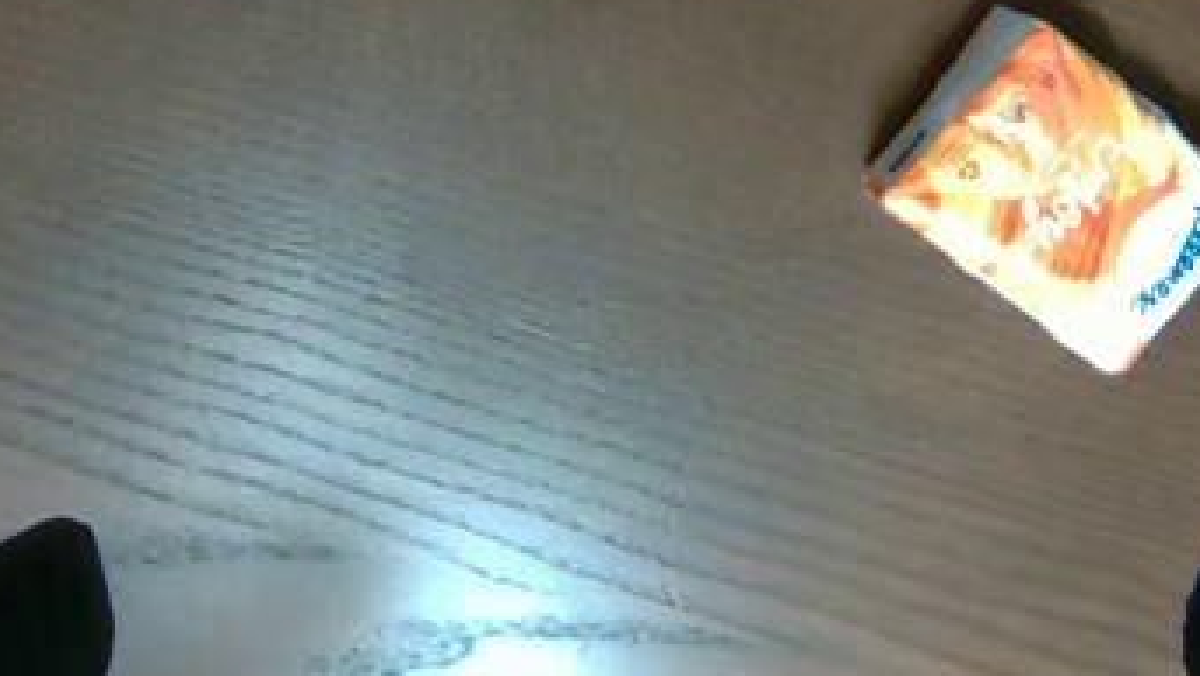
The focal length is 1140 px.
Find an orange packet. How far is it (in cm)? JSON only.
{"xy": [1040, 169], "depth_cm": 24.6}
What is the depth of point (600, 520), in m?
0.284
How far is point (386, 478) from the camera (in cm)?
27.9
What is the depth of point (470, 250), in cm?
27.1
